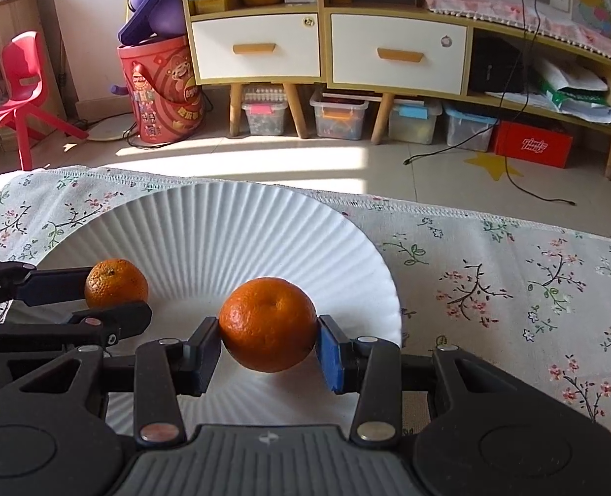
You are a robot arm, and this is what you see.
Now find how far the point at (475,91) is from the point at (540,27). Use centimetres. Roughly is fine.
The estimated distance from the point at (475,91) to the point at (540,27) is 29 cm.
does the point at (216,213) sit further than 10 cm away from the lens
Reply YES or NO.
YES
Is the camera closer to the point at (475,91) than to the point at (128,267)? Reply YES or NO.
NO
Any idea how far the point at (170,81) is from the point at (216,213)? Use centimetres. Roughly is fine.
The distance separating the point at (170,81) and the point at (216,213) is roughly 98 cm.
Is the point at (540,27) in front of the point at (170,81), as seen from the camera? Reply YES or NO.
YES
